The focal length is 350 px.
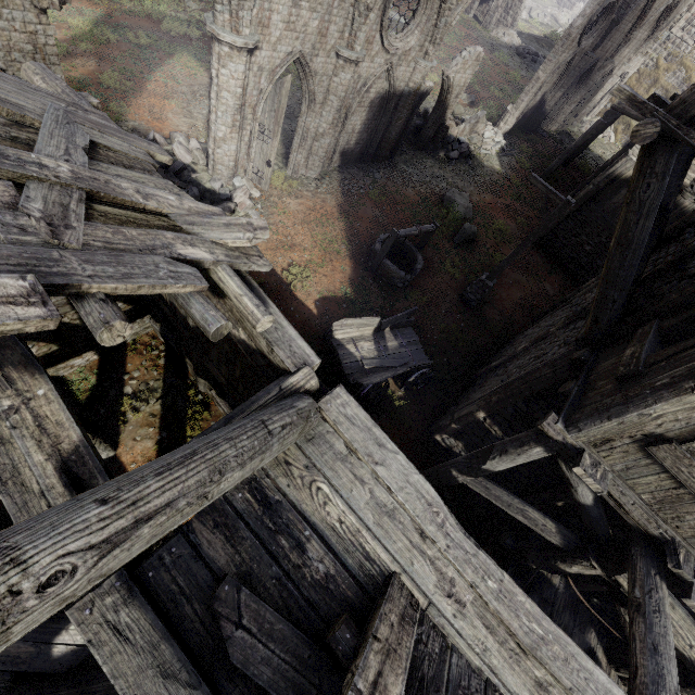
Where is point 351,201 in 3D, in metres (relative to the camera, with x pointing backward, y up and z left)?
(-14.52, 6.10, -0.16)

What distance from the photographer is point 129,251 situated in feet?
9.58

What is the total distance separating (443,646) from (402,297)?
10905 mm

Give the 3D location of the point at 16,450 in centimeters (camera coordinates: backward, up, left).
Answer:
(-278, -82, 265)

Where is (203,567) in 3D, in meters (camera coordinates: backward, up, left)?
(-2.88, -1.83, 1.19)

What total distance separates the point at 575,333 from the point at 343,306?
6693mm

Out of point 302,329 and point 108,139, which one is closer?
point 108,139

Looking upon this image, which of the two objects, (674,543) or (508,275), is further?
(508,275)

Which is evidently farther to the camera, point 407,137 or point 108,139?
point 407,137

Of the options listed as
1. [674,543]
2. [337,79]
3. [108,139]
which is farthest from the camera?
[337,79]

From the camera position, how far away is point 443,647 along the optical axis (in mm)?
3086

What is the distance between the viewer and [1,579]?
1.36m

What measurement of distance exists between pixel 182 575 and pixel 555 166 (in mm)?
24274

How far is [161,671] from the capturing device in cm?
243

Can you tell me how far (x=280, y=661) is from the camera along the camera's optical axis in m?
2.62

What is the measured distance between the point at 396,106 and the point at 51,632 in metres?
18.6

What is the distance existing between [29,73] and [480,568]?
925 centimetres

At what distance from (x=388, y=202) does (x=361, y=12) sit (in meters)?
6.31

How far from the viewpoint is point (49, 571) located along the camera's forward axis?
1.47 meters

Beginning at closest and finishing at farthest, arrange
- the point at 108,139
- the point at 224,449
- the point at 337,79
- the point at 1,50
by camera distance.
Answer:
the point at 224,449
the point at 108,139
the point at 1,50
the point at 337,79

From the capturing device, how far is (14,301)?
187 centimetres

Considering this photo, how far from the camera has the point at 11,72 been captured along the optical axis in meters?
7.05

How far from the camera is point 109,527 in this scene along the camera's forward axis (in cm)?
171
